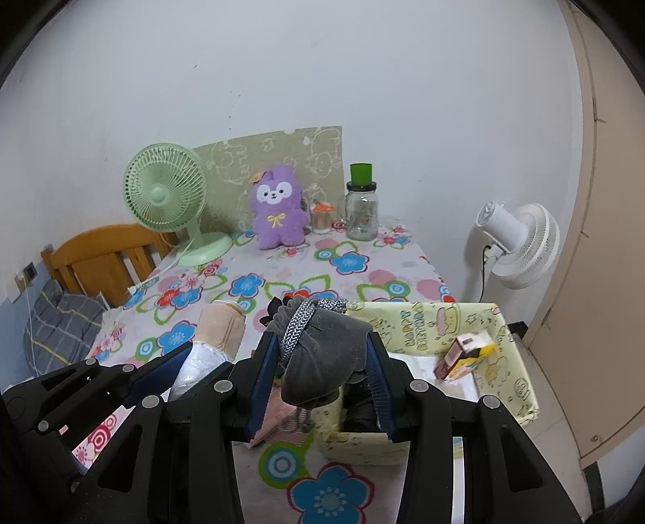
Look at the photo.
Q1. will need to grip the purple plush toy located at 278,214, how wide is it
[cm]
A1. approx. 12.0 centimetres

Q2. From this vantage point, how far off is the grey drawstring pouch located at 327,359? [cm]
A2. approx. 11.0 centimetres

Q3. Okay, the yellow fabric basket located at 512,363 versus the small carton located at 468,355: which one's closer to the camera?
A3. the yellow fabric basket

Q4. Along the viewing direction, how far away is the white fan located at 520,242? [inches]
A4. approx. 21.4 inches

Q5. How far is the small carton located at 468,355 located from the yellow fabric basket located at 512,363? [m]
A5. approx. 0.052 metres

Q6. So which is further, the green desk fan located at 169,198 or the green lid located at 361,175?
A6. the green lid

